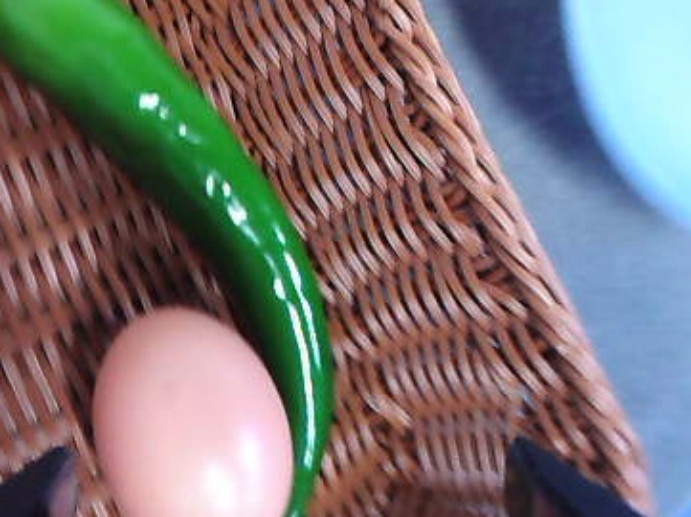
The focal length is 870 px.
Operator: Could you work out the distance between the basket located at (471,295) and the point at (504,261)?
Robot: 1.3 cm
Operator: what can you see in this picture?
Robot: a shiny green pepper and a pinkish-brown egg sit in a brown wicker basket, with part of a light blue object off to the side and dark gripper tips at the bottom.
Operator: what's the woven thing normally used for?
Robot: it's normally used for holding or carrying things like food.
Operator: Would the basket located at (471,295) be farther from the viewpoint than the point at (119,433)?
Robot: Yes
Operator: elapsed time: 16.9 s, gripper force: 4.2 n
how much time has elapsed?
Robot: 16.9 seconds have elapsed.
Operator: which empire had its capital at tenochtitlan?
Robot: tenochtitlan was the capital of the aztec empire.
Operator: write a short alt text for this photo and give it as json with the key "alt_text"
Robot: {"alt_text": "a green chili pepper and an egg in a brown woven basket"}
